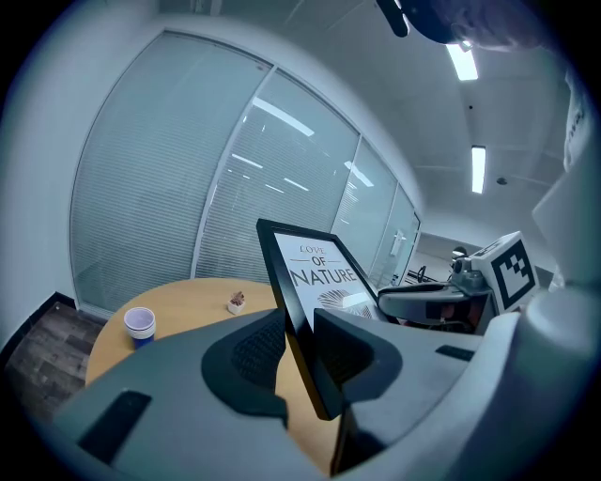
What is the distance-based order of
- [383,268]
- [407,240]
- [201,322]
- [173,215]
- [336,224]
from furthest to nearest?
1. [407,240]
2. [383,268]
3. [336,224]
4. [173,215]
5. [201,322]

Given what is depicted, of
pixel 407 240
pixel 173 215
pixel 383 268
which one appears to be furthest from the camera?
pixel 407 240

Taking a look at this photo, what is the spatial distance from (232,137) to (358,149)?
129.6 centimetres

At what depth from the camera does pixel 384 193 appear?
71.30 inches

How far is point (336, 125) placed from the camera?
1.15 m

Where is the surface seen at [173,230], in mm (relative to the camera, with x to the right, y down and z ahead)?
(-823, -67, 743)

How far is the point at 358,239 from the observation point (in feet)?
5.63

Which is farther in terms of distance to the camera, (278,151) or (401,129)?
(401,129)

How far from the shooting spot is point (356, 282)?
158 millimetres

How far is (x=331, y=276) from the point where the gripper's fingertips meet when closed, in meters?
0.05

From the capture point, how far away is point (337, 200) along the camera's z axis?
1383mm

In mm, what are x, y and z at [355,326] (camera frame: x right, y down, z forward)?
(31, 48, 68)

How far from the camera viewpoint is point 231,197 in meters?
0.90

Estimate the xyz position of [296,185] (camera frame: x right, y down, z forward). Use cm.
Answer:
(-2.5, -45.6, 111.9)

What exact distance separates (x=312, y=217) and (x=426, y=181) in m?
3.63

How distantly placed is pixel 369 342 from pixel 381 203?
217.7 cm

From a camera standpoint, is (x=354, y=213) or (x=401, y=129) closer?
(x=354, y=213)

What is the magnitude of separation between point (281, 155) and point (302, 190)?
331mm

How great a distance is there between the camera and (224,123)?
72.8 centimetres

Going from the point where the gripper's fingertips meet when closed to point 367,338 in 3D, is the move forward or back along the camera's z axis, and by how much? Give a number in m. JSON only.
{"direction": "back", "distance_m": 0.052}

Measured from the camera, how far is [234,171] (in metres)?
0.86

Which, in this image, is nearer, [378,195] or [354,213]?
[354,213]

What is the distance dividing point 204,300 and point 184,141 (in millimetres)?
948

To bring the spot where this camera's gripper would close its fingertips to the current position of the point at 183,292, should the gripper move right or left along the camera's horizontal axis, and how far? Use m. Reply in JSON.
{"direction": "left", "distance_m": 0.498}

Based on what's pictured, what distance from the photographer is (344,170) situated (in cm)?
133.3

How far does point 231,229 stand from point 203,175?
1.369 ft

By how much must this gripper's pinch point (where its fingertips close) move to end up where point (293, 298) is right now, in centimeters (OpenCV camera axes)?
(-1.3, -0.5, 0.3)
